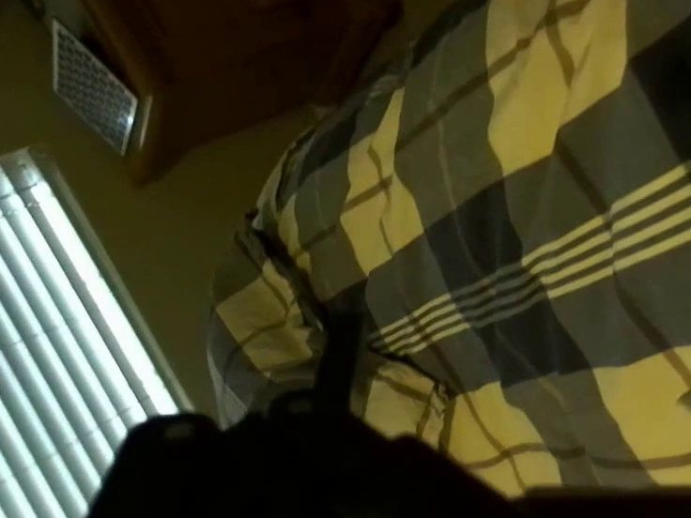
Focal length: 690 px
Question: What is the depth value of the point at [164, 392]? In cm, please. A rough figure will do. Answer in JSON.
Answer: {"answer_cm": 161}

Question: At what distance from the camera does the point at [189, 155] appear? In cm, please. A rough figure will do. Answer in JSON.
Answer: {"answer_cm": 176}

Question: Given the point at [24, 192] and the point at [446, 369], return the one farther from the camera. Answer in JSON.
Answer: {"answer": "point at [24, 192]"}

